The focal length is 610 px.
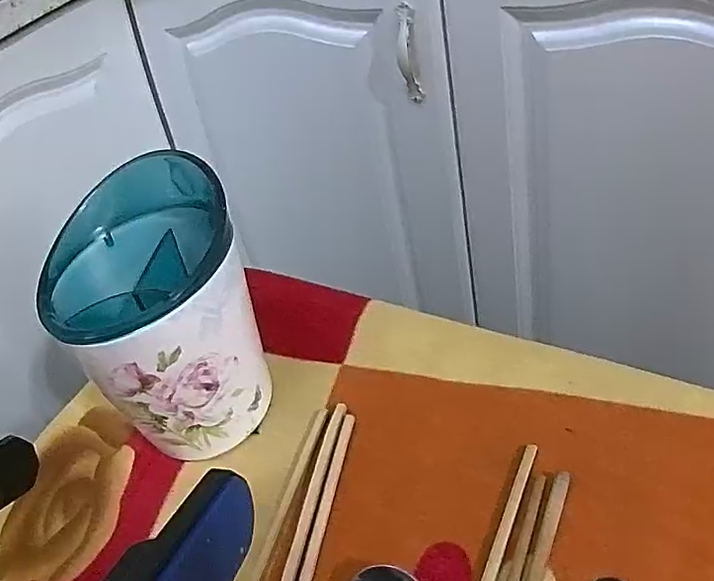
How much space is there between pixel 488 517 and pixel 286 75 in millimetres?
557

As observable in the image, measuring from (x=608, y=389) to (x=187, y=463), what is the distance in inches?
9.96

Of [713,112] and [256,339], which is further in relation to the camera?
[713,112]

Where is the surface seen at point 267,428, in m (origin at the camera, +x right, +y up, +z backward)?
(-0.056, -0.082, -0.360)

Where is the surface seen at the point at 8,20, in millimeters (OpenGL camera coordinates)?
(-410, 295, -557)

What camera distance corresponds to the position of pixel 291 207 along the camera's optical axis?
826 mm

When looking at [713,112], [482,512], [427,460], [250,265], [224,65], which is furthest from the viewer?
[250,265]

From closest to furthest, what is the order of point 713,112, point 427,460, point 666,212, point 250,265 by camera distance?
point 427,460, point 713,112, point 666,212, point 250,265

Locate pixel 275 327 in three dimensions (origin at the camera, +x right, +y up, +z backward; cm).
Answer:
(-5.8, -2.6, -42.7)

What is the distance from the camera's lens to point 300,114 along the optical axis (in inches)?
27.94

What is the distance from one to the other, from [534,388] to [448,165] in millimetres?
374

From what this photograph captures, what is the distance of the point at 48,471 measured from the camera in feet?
1.209

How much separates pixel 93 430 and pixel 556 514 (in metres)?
0.305

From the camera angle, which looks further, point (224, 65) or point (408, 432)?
point (224, 65)

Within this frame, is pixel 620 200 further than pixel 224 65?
No

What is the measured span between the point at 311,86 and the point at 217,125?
18.3cm

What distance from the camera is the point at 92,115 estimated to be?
725 mm

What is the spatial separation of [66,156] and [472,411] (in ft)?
2.051

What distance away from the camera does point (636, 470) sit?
276 millimetres

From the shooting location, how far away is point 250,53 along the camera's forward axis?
683 millimetres

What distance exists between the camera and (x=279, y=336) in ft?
1.377

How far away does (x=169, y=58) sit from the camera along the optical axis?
2.468 ft

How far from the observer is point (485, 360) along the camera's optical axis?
0.359 meters
